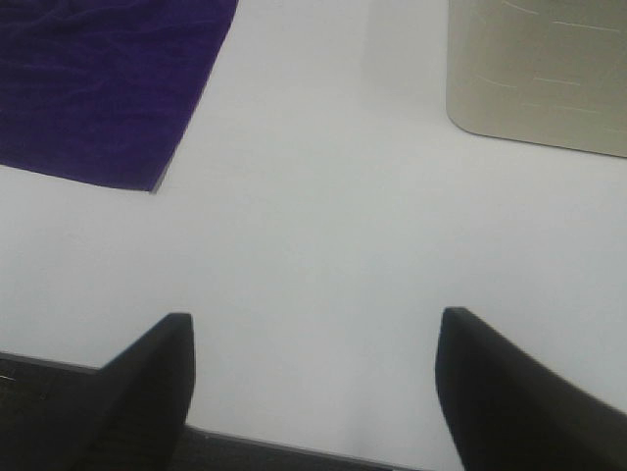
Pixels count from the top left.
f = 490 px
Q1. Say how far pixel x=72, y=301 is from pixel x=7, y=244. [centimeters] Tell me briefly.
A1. The distance separating pixel x=72, y=301 and pixel x=7, y=244 is roughly 7.4 centimeters.

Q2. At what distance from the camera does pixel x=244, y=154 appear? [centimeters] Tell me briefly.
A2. Pixel x=244, y=154 appears at a camera distance of 43.7 centimeters.

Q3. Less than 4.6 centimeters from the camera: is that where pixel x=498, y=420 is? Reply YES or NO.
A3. NO.

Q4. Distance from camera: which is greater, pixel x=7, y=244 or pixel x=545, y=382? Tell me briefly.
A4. Of pixel x=7, y=244 and pixel x=545, y=382, the more remote from the camera is pixel x=7, y=244.

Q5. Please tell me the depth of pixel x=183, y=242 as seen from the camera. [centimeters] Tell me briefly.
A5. Measured from the camera, pixel x=183, y=242 is 38.5 centimeters away.

